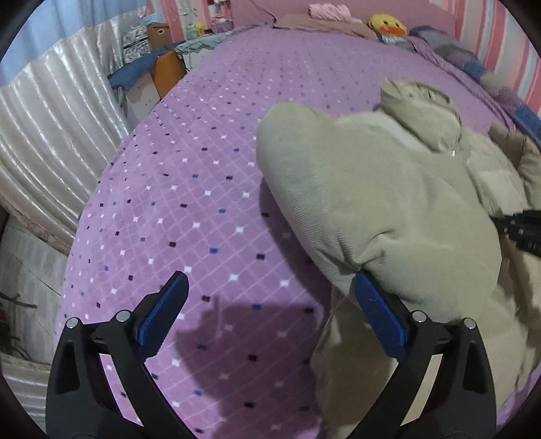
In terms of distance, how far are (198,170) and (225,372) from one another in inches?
10.20

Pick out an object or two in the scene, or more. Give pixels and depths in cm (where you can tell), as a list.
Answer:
- striped wall (500, 44)
- purple diamond-patterned bedspread (189, 188): 26.7 cm
- yellow duck plush (385, 25)

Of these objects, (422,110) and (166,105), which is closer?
(422,110)

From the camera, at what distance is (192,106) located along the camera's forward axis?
0.397m

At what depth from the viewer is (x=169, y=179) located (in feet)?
0.916

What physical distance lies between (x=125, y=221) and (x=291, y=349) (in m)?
0.266

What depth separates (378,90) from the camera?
0.416 meters

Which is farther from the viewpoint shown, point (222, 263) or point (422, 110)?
point (422, 110)

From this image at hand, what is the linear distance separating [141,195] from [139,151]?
0.126m

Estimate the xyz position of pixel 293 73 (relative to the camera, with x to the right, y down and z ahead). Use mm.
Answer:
(65, -380, 467)

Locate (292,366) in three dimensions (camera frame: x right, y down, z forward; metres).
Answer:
(0.022, 0.142, 0.157)

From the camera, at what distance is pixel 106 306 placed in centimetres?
18.4

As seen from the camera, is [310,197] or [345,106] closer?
[310,197]

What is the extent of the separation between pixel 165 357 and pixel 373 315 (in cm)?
20.0

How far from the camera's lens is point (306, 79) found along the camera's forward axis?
1.449 feet

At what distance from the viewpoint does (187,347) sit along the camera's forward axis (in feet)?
0.547

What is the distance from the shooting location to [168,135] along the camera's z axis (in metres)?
0.344

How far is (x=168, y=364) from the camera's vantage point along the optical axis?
0.508 feet
